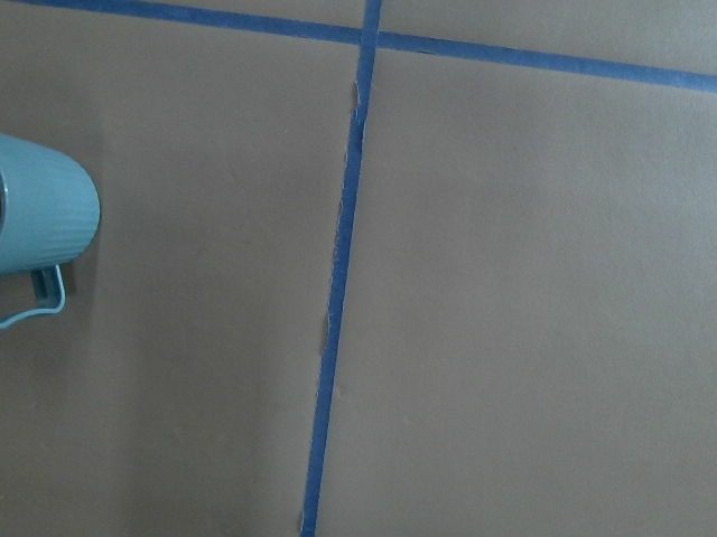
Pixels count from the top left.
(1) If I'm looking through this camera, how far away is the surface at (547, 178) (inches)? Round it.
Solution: 13 inches.
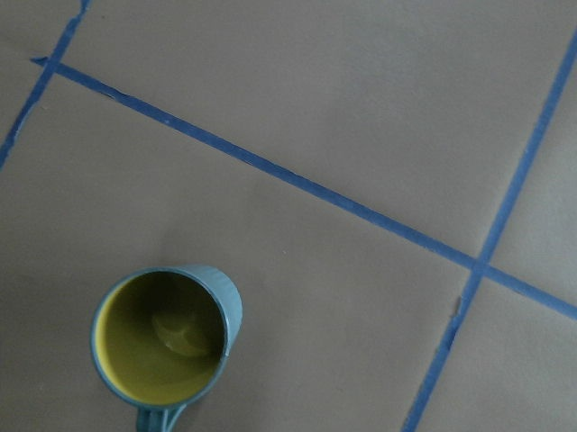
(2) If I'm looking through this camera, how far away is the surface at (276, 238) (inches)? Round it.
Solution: 14 inches.
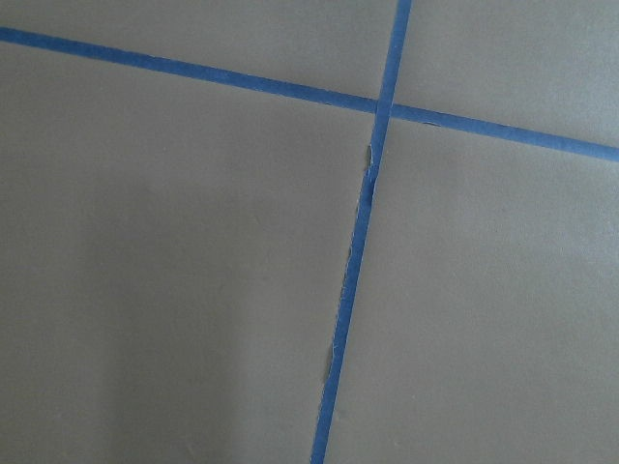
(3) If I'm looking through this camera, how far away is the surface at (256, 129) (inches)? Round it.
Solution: 13 inches.
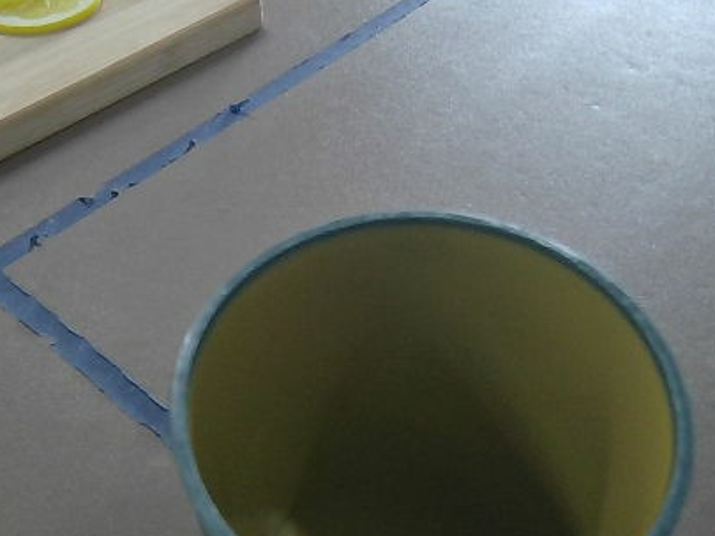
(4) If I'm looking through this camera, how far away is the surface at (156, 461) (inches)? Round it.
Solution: 9 inches.
